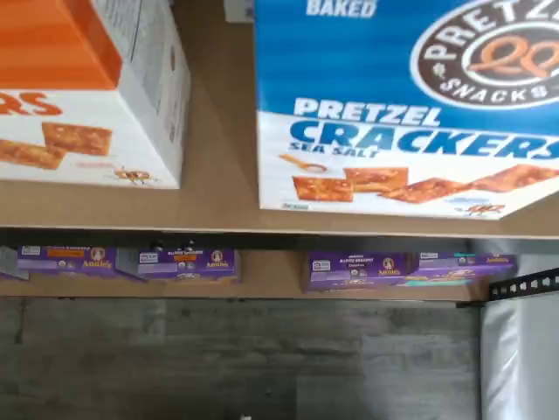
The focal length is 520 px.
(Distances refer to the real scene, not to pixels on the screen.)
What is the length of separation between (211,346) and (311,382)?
198 millimetres

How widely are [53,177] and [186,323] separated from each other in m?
0.745

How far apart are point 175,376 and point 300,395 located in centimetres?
23.5

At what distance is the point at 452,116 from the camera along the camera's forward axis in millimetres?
177

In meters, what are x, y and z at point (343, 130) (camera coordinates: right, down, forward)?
(0.020, -0.032, 0.190)

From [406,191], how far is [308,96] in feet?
0.372

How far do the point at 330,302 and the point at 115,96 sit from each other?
860 mm

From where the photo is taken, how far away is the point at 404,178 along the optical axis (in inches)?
9.59

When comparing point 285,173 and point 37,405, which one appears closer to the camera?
point 285,173

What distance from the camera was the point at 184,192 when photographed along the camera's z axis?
1.011 ft

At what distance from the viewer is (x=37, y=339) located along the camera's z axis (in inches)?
38.90

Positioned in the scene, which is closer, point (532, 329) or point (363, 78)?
point (363, 78)

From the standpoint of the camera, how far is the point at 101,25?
161 millimetres

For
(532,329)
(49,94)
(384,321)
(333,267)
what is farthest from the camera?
(384,321)

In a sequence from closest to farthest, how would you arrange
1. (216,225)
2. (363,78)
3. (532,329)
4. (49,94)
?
1. (363,78)
2. (49,94)
3. (216,225)
4. (532,329)

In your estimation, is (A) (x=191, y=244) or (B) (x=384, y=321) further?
(B) (x=384, y=321)

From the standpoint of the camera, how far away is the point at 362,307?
100.9 centimetres

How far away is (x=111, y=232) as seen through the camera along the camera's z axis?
0.330 meters

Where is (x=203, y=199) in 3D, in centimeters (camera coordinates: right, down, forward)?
(-4.9, -1.2, 30.8)

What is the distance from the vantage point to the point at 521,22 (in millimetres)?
126

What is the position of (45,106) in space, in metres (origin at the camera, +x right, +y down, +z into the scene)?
(-0.088, -0.041, 0.194)

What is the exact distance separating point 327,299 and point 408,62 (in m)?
0.883

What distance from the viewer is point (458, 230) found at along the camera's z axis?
31.0cm
